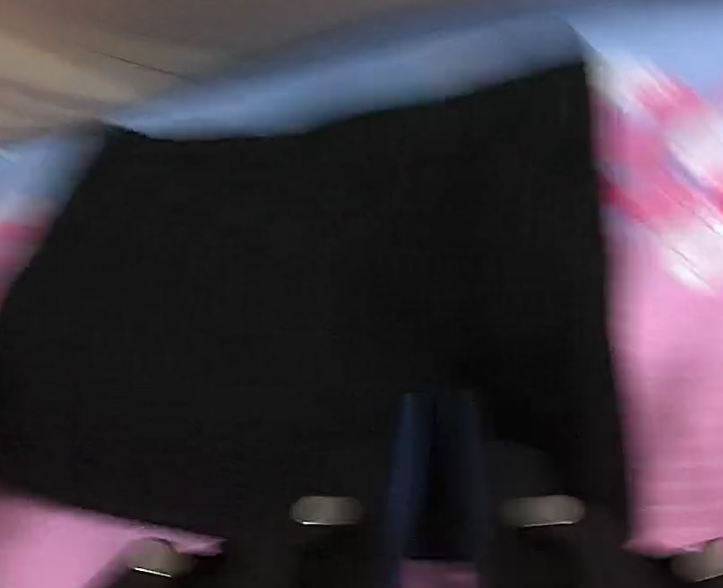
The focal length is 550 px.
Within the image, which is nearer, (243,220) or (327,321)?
(327,321)

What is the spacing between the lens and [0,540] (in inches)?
8.18

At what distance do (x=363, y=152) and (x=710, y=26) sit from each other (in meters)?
0.210

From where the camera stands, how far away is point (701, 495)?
0.125 meters

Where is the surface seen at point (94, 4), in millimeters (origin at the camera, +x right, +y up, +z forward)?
(-183, 184, 297)

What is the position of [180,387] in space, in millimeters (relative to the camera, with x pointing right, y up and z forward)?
(-72, -37, 209)

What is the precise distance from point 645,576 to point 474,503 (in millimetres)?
32

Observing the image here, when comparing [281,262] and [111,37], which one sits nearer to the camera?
[281,262]

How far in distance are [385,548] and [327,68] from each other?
33.5cm

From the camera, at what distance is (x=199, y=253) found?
236 millimetres

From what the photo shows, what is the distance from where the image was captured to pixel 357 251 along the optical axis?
0.646ft

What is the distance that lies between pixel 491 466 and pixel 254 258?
14.9 centimetres

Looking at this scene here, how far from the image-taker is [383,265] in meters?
0.188

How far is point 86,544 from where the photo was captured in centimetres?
18.9

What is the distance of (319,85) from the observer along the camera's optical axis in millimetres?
345

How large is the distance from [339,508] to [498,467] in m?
0.030

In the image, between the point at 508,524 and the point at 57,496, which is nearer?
the point at 508,524

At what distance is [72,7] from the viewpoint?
11.87 inches

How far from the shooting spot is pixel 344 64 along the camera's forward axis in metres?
0.345

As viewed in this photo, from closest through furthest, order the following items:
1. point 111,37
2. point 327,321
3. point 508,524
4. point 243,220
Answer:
point 508,524 → point 327,321 → point 243,220 → point 111,37

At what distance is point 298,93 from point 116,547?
29.0cm

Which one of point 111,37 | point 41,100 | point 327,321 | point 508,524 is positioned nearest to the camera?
point 508,524

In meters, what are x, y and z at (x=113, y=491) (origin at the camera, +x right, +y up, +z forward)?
(-0.102, -0.079, 0.197)
